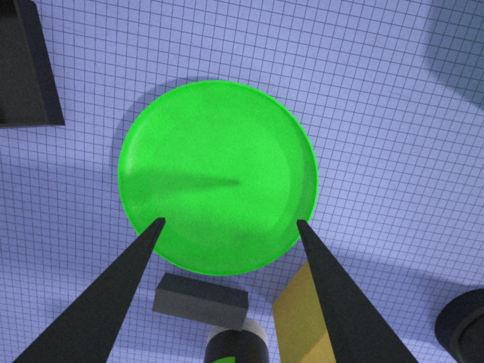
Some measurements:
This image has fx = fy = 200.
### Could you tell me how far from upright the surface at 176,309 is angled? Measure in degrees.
90

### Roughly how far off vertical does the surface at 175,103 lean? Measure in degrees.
58

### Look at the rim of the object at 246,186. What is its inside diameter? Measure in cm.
16.8

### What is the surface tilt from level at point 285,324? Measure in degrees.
90

